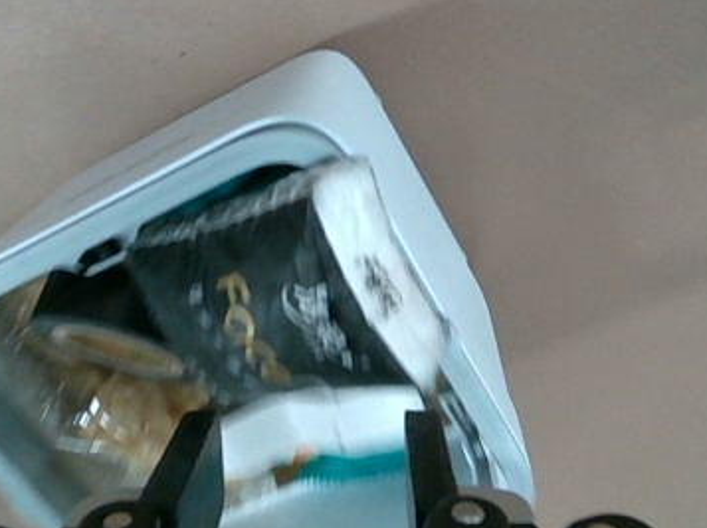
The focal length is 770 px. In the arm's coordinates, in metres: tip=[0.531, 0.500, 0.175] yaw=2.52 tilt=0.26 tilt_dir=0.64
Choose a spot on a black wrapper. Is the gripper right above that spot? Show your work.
Black wrapper: at (240, 295)
Going straight down, the gripper lands at: (326, 367)
Error right in the picture ≈ -0.021 m
Error up in the picture ≈ 0.018 m
Picture right, in the arm's axes = (cos(yaw), sin(yaw)) = (cos(2.52), sin(2.52)) = (-0.813, 0.582)
Picture up, in the arm's axes = (-sin(yaw), cos(yaw)) = (-0.582, -0.813)
Move = error right × picture right + error up × picture up = -0.021 × (-0.813, 0.582) + 0.018 × (-0.582, -0.813) = (0.007, -0.027) m
Goal = tip + move = (0.531, 0.500) + (0.007, -0.027) = (0.538, 0.473) m
Length of the move = √(0.007² + (-0.027)²) = 0.028 m
Lined up (within 0.02 m)? 0.028 ≥ 0.02, so no
